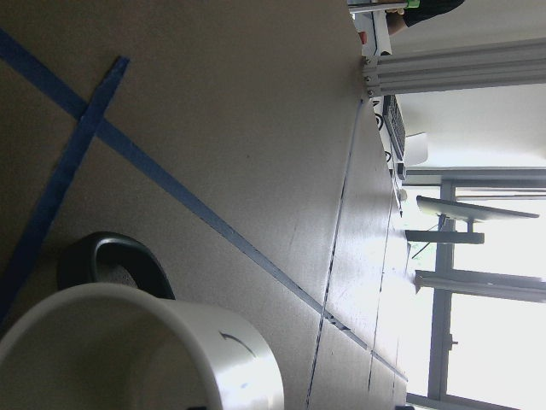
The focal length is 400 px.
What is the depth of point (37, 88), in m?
0.157
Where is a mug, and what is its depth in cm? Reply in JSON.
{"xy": [103, 346], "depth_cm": 16.2}
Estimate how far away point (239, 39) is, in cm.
29.7
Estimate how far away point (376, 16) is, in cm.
106.4
